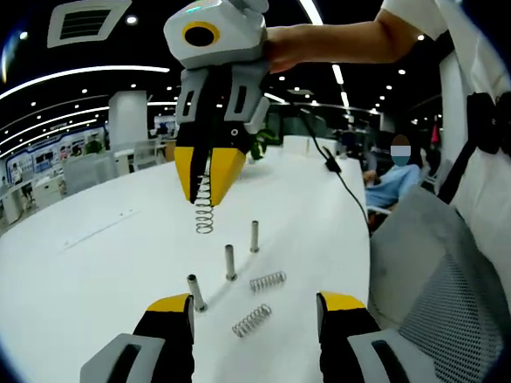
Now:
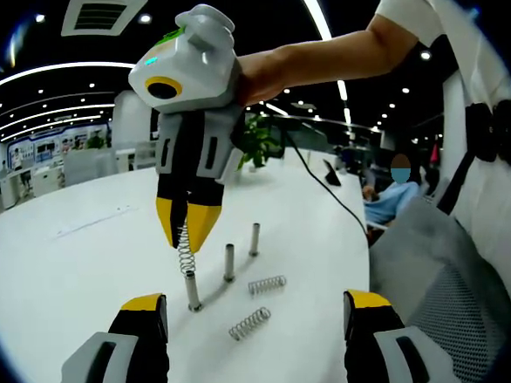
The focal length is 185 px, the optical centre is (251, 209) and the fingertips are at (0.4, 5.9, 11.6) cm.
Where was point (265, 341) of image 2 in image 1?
[266, 338]
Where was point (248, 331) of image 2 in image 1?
[250, 328]
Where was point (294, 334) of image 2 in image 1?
[294, 330]
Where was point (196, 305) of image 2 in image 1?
[201, 306]
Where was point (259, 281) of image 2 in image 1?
[260, 278]
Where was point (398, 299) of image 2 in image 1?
[397, 292]
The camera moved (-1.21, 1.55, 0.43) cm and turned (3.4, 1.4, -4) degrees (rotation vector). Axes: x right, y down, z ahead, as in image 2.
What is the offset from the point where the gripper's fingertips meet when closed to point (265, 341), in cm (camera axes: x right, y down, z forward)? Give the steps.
Match in image 1: (266, 338)
Lens distortion: noticeable, but triangulation still works here
Without the rotation = (266, 338) rotated by (-3.4, -1.4, 4) degrees = (252, 355)
Parallax in y = 355 − 341 = 14 px
Pixels from centre = 355 − 209 = 146 px
Depth = (focal length × move down − pixels from centre × move ahead) / parallax = (185 × 1.55 − 146 × 0.43) / 14 = (286.75 − 62.78) / 14 = 223.97 / 14 = 16.0 cm
Right of the camera ≈ 1.5 cm
Down from the camera ≈ 14.0 cm
Offset = (right, down, depth) − fingertips = (1.5, 14.0, 16.0) − (0.4, 5.9, 11.6) = (1.1, 8.1, 4.4) cm
Between the fingers? no
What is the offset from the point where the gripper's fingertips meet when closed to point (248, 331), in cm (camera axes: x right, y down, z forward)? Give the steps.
Match in image 1: (250, 328)
Lens distortion: noticeable, but triangulation still works here
Without the rotation = (250, 328) rotated by (-3.4, -1.4, 4) degrees = (236, 344)
Parallax in y = 344 − 331 = 13 px
Pixels from centre = 344 − 209 = 135 px
Depth = (focal length × move down − pixels from centre × move ahead) / parallax = (185 × 1.55 − 135 × 0.43) / 13 = (286.75 − 58.05) / 13 = 228.7 / 13 = 17.6 cm
Right of the camera ≈ -0.4 cm
Down from the camera ≈ 13.8 cm
Offset = (right, down, depth) − fingertips = (-0.4, 13.8, 17.6) − (0.4, 5.9, 11.6) = (-0.8, 7.9, 6.0) cm
Between the fingers? no
